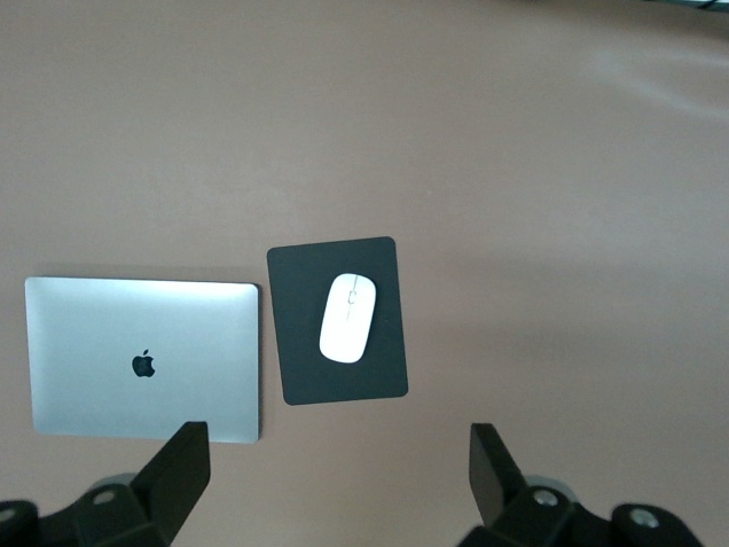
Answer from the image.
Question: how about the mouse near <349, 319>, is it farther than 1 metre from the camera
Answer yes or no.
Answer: No

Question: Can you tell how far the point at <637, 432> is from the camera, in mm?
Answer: ~576 millimetres

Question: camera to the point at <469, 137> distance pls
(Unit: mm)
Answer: ~547 millimetres

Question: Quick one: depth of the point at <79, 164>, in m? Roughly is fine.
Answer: ~0.56 metres

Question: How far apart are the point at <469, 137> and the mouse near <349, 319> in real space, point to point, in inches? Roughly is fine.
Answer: ~11 inches

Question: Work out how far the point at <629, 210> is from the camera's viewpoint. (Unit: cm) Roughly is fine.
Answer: ~55 centimetres

